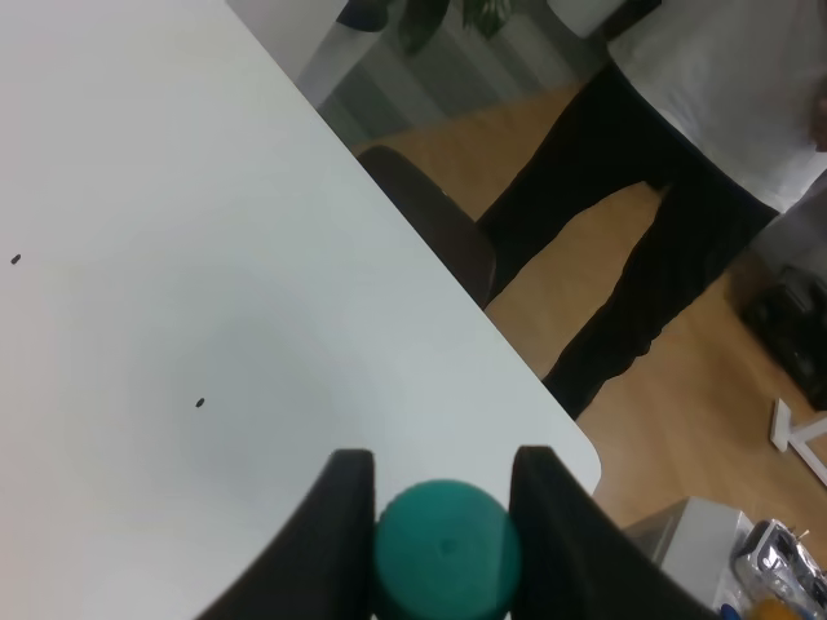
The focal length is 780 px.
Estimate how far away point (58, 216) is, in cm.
45.9
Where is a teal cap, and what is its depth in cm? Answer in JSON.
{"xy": [446, 543], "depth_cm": 10.2}
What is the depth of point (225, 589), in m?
0.398
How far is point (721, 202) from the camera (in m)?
1.173
